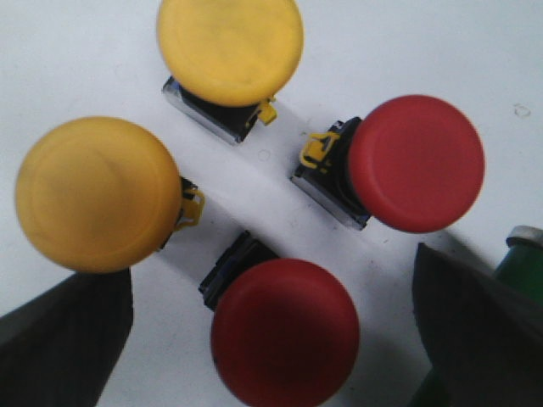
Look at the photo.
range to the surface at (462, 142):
0.115 meters.
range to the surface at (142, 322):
0.170 meters.
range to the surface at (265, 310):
0.103 meters.
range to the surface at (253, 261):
0.141 meters.
